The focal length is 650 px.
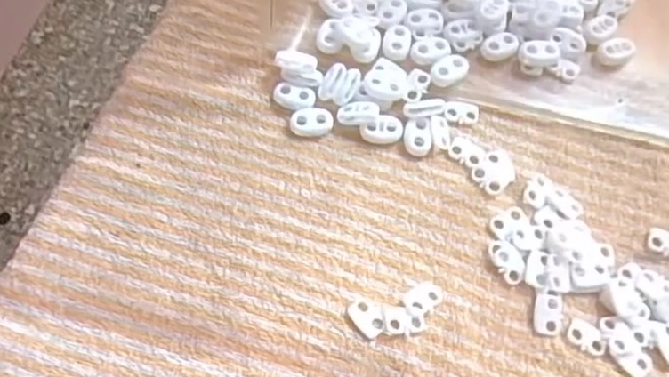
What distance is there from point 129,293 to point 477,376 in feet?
0.54

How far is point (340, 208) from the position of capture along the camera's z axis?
327mm

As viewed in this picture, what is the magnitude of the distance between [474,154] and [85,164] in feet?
0.66

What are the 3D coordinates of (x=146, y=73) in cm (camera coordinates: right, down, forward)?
(-10.2, -6.3, 35.3)

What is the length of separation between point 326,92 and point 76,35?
77.1cm

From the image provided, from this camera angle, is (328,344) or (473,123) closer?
(328,344)

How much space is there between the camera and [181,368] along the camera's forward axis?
29.1cm

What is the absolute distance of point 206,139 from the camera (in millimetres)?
339

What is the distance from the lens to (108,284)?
30.7cm

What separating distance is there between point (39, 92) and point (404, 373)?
2.692 feet

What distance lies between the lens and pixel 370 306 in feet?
1.00

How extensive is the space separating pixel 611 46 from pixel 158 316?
0.28m

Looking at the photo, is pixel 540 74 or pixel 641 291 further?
pixel 540 74

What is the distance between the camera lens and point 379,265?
0.32 m

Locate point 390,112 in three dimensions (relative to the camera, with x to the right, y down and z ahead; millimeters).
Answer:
(30, -41, 348)

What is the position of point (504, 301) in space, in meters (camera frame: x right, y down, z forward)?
(0.082, 0.054, 0.311)

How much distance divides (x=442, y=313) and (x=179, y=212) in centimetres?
13.7

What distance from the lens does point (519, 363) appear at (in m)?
0.30

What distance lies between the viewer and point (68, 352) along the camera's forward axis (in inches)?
11.50

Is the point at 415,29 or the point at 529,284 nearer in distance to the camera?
the point at 529,284

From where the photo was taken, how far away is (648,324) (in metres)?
0.31
